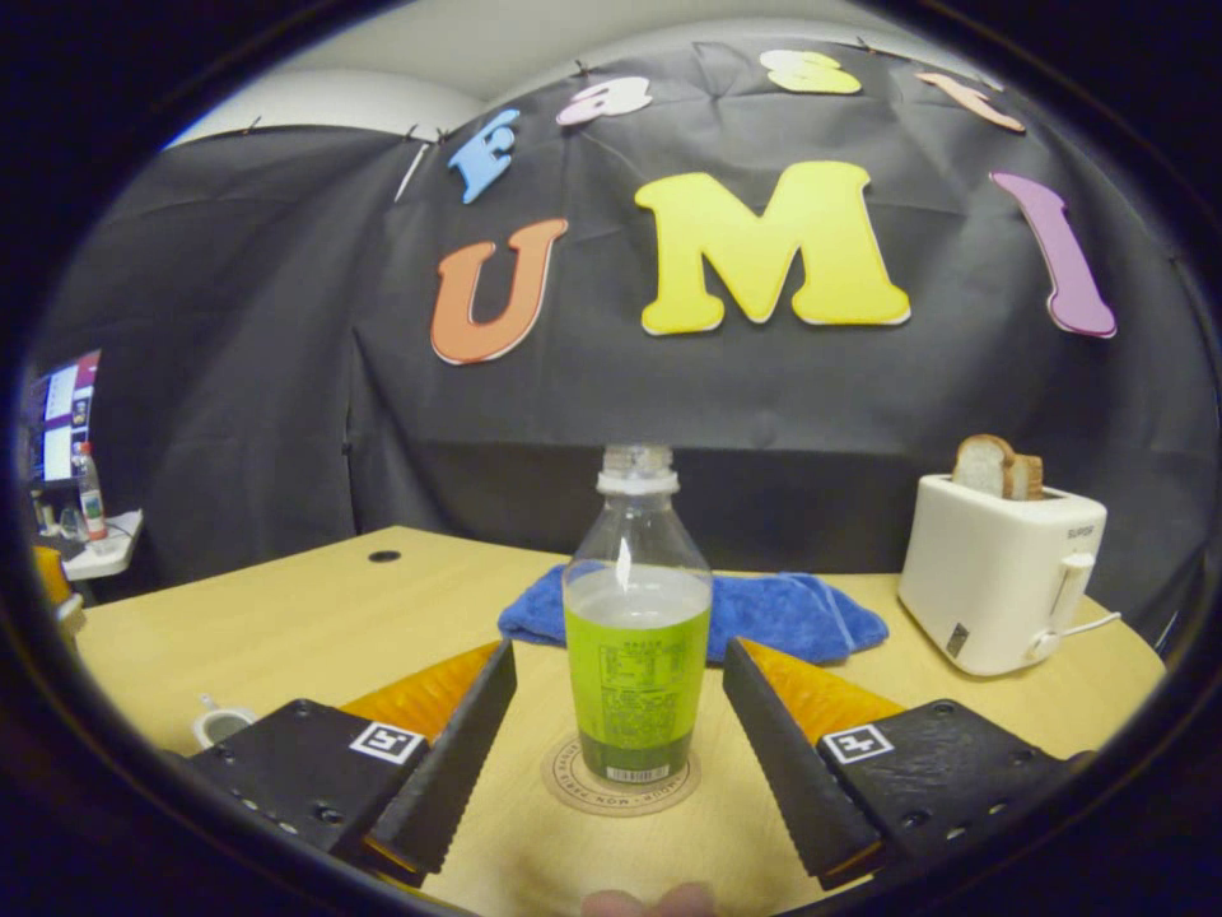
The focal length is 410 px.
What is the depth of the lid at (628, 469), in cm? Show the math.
Real span ≈ 2.9 cm
Edges: (601, 469), (671, 469)
Apparent span = 671 - 601 = 70 px
Depth = focal length * real span / apparent span = 410 * 2.9 / 70 = 17.0 cm
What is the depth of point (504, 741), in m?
0.205
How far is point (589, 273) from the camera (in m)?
0.554
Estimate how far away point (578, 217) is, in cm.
56.5
